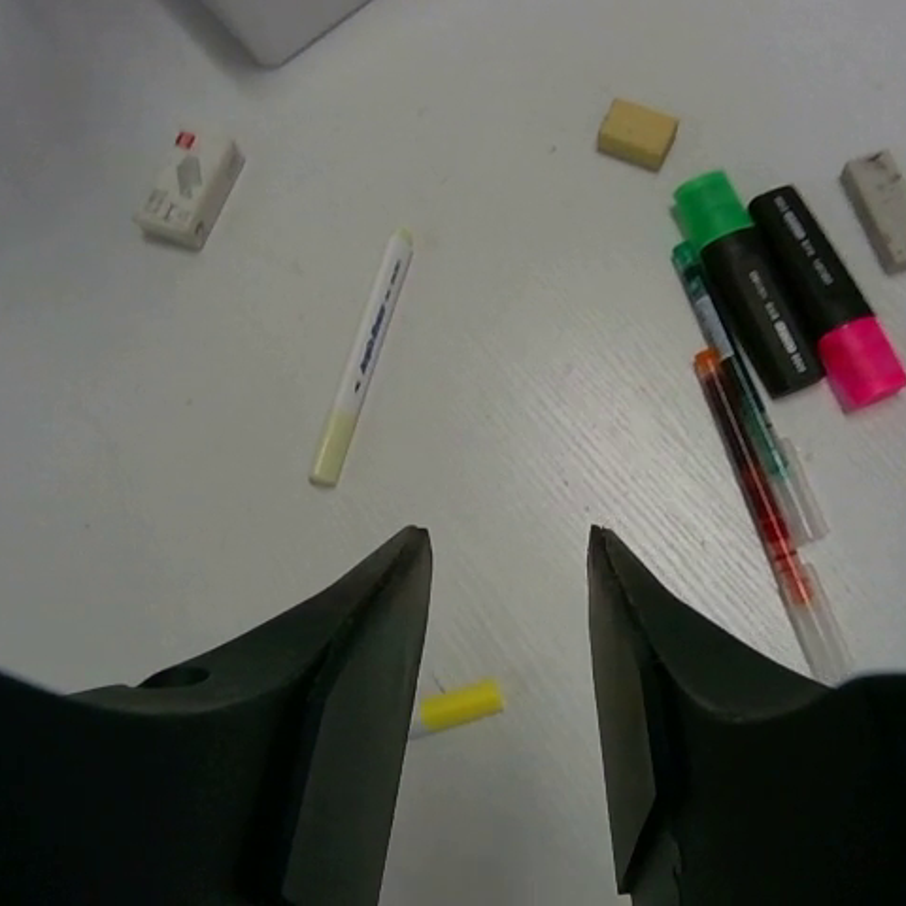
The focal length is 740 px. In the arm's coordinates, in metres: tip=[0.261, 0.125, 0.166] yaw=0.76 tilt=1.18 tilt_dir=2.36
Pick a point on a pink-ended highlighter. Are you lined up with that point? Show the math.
Pink-ended highlighter: at (863, 367)
Going straight down, the gripper lands at: (548, 615)
Gap right in the image ≈ 0.129 m
Gap up in the image ≈ 0.098 m
Image right, in the arm's axes = (cos(yaw), sin(yaw)) = (cos(0.76), sin(0.76)) = (0.725, 0.689)
Image up, in the arm's axes = (-sin(yaw), cos(yaw)) = (-0.689, 0.725)
Move = gap right × image right + gap up × image up = 0.129 × (0.725, 0.689) + 0.098 × (-0.689, 0.725) = (0.026, 0.160) m
New position = tip + move = (0.261, 0.125) + (0.026, 0.160) = (0.287, 0.285) m
Length of the move = √(0.026² + 0.160²) = 0.162 m
Lined up (within 0.02 m)? 0.162 ≥ 0.02, so no
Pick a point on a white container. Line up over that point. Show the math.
White container: at (276, 29)
Going straight down, the gripper lands at: (548, 615)
Gap right in the image ≈ -0.135 m
Gap up in the image ≈ 0.280 m
Image right, in the arm's axes = (cos(yaw), sin(yaw)) = (cos(0.76), sin(0.76)) = (0.725, 0.689)
Image up, in the arm's axes = (-sin(yaw), cos(yaw)) = (-0.689, 0.725)
Move = gap right × image right + gap up × image up = -0.135 × (0.725, 0.689) + 0.280 × (-0.689, 0.725) = (-0.291, 0.110) m
New position = tip + move = (0.261, 0.125) + (-0.291, 0.110) = (-0.030, 0.235) m
Length of the move = √((-0.291)² + 0.110²) = 0.311 m
Lined up to begin with (within 0.02 m)? 0.311 ≥ 0.02, so no
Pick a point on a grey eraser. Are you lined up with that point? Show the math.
Grey eraser: at (880, 193)
Going straight down, the gripper lands at: (548, 615)
Gap right in the image ≈ 0.146 m
Gap up in the image ≈ 0.183 m
Image right, in the arm's axes = (cos(yaw), sin(yaw)) = (cos(0.76), sin(0.76)) = (0.725, 0.689)
Image up, in the arm's axes = (-sin(yaw), cos(yaw)) = (-0.689, 0.725)
Move = gap right × image right + gap up × image up = 0.146 × (0.725, 0.689) + 0.183 × (-0.689, 0.725) = (-0.020, 0.233) m
New position = tip + move = (0.261, 0.125) + (-0.020, 0.233) = (0.241, 0.358) m
Length of the move = √((-0.020)² + 0.233²) = 0.234 m
Lined up (within 0.02 m)? 0.234 ≥ 0.02, so no
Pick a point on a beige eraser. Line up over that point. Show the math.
Beige eraser: at (637, 133)
Going straight down, the gripper lands at: (548, 615)
Gap right in the image ≈ 0.040 m
Gap up in the image ≈ 0.217 m
Image right, in the arm's axes = (cos(yaw), sin(yaw)) = (cos(0.76), sin(0.76)) = (0.725, 0.689)
Image up, in the arm's axes = (-sin(yaw), cos(yaw)) = (-0.689, 0.725)
Move = gap right × image right + gap up × image up = 0.040 × (0.725, 0.689) + 0.217 × (-0.689, 0.725) = (-0.121, 0.185) m
New position = tip + move = (0.261, 0.125) + (-0.121, 0.185) = (0.140, 0.310) m
Length of the move = √((-0.121)² + 0.185²) = 0.221 m
Lined up to begin with (within 0.02 m)? 0.221 ≥ 0.02, so no
